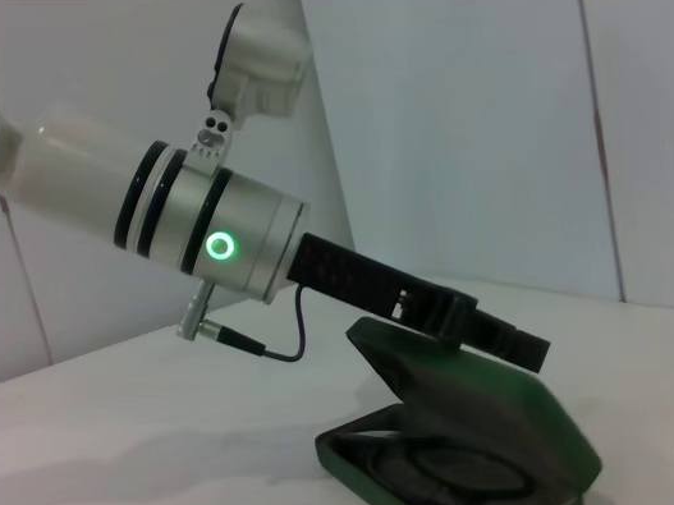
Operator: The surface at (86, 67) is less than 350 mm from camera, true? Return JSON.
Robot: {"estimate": false}
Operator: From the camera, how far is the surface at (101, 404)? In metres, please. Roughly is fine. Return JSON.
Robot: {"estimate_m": 0.66}
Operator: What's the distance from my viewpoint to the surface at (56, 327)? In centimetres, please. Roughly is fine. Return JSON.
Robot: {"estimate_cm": 81}
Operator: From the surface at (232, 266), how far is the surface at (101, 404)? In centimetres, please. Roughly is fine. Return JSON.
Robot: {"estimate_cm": 34}
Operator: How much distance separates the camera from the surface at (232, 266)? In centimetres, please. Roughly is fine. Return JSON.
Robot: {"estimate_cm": 38}
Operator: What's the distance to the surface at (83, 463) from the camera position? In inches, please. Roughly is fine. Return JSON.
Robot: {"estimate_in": 22}
